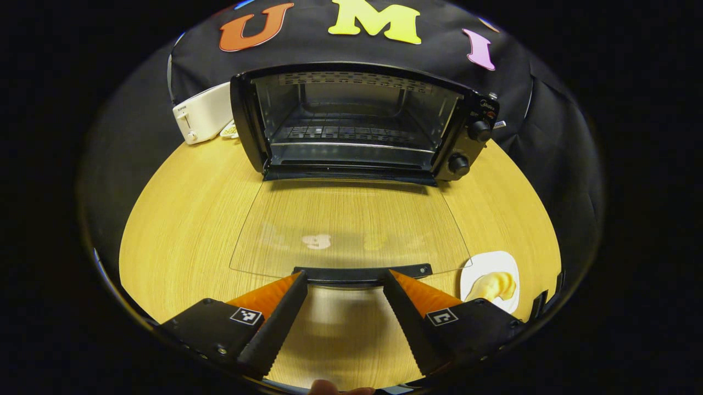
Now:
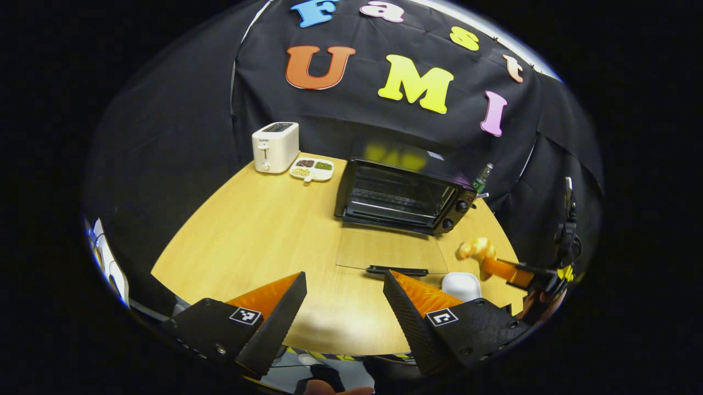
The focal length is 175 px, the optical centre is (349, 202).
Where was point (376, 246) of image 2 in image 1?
[330, 213]
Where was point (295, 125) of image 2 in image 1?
[225, 84]
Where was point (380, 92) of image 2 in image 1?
[331, 30]
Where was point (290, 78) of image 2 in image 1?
[225, 46]
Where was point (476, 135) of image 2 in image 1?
[465, 67]
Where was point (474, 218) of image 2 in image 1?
[491, 160]
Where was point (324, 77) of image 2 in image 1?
[261, 33]
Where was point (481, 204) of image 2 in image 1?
[492, 144]
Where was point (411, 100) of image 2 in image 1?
[372, 32]
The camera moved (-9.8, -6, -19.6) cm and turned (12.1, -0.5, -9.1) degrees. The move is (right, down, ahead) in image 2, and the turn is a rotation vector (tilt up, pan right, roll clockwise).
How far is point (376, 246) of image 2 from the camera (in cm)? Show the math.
In image 1: (330, 213)
Lens distortion: too large to triangulate
Depth by eye ≈ 41.6 cm
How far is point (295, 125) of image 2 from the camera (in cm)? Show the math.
In image 1: (225, 84)
Lens distortion: too large to triangulate
Depth by eye ≈ 60.8 cm
